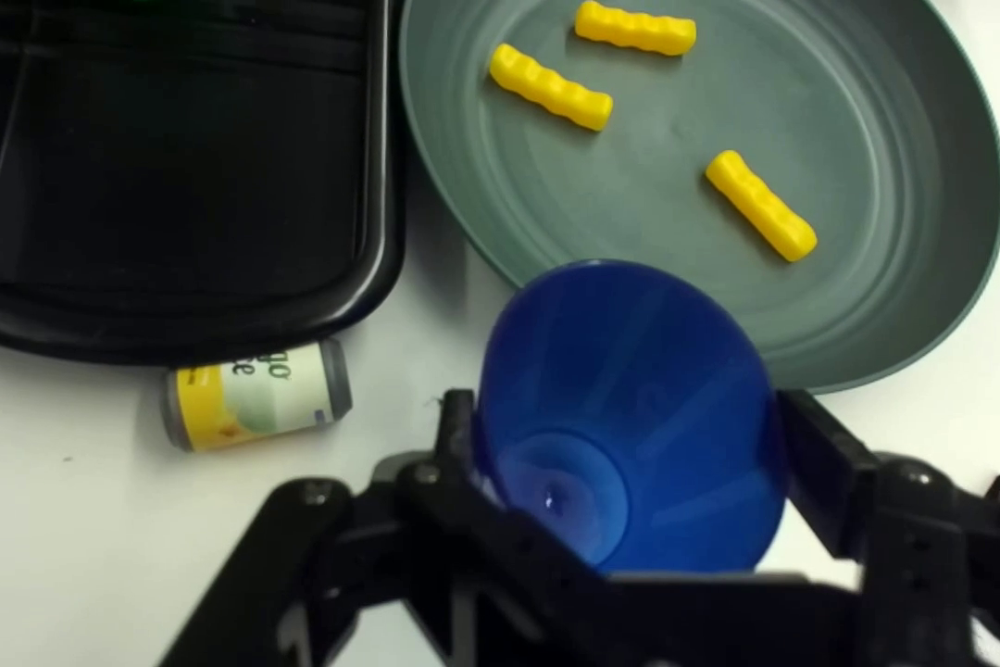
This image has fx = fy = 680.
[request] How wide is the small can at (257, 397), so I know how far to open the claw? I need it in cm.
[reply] 2.5 centimetres.
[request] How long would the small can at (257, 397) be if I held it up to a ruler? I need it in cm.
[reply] 5.3 centimetres.
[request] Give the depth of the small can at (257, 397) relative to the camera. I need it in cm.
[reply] 20.3 centimetres.
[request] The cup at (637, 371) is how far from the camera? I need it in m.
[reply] 0.184 metres.
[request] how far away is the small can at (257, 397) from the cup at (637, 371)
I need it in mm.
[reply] 111 millimetres.
